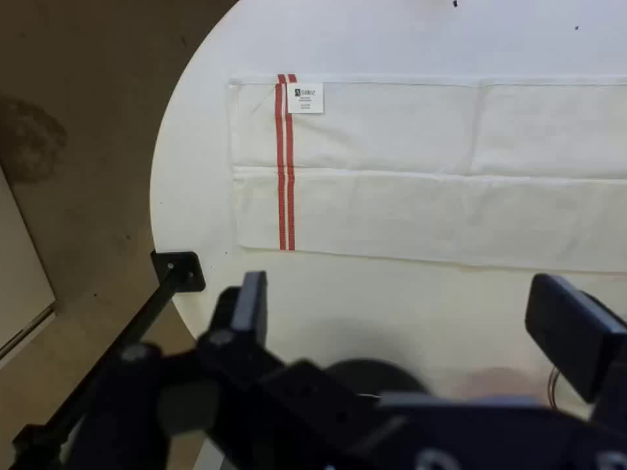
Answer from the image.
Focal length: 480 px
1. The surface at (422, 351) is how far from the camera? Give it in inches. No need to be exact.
I'd estimate 33 inches.
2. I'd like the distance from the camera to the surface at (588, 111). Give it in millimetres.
The surface at (588, 111) sits about 616 millimetres away.
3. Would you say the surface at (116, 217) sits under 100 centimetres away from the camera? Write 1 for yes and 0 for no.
0
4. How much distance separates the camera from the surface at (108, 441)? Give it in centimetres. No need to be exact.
That's 8 centimetres.
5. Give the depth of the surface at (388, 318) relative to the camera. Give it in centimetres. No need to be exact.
81 centimetres.
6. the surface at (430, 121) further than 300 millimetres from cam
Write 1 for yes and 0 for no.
1
